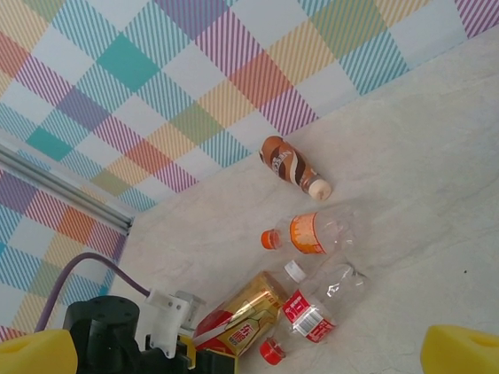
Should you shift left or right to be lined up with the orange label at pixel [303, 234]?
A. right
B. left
A
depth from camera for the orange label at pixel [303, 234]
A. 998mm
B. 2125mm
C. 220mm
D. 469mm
D
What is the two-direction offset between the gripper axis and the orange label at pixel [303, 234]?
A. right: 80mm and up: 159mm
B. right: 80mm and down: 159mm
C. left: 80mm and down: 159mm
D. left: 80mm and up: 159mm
B
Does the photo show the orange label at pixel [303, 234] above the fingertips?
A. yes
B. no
A
